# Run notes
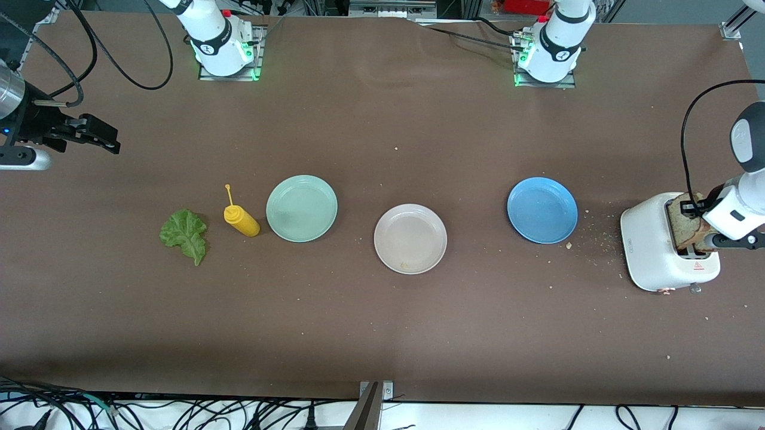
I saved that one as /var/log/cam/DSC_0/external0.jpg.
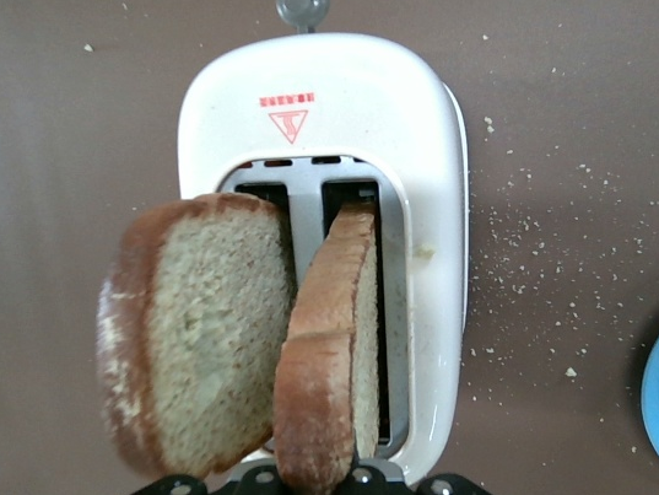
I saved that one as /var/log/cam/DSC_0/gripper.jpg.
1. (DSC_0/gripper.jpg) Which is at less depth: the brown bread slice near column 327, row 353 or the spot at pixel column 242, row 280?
The brown bread slice near column 327, row 353
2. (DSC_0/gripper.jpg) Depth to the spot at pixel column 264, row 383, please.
0.210 m
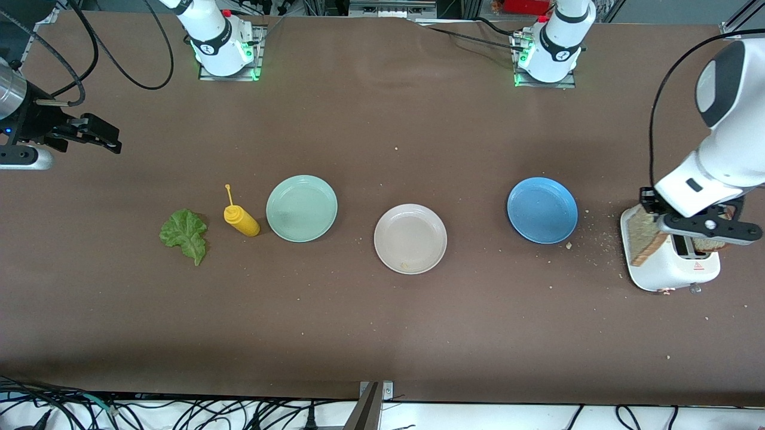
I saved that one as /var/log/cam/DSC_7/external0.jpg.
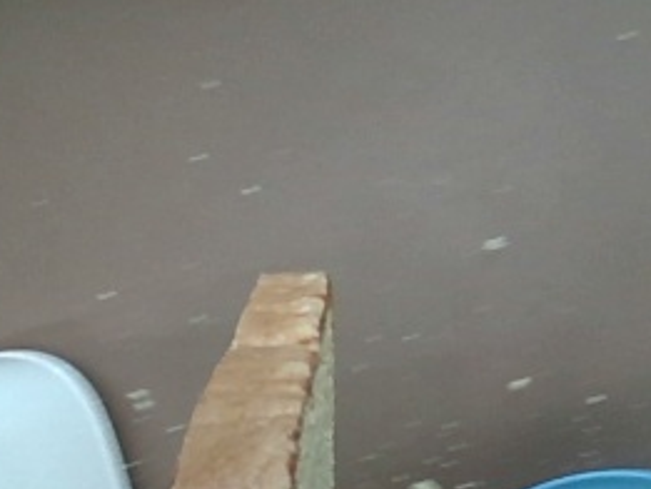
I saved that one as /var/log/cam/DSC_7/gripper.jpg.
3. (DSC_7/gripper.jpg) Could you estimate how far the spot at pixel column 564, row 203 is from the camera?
0.476 m
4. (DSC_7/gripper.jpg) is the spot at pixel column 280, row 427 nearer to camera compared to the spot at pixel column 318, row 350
Yes
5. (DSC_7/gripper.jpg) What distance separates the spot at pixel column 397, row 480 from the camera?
0.481 m
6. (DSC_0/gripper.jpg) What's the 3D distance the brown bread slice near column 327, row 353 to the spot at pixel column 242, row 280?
0.085 m
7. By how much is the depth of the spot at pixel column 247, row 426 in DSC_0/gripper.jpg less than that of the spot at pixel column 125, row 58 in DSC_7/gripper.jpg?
0.313 m
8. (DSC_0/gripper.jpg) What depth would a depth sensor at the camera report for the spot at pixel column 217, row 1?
0.365 m
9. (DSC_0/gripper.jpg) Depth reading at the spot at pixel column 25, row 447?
0.536 m
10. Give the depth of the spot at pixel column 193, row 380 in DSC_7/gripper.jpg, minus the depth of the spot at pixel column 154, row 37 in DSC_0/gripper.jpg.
0.113 m
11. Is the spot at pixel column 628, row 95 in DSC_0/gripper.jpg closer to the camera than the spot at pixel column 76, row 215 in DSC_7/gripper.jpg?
Yes
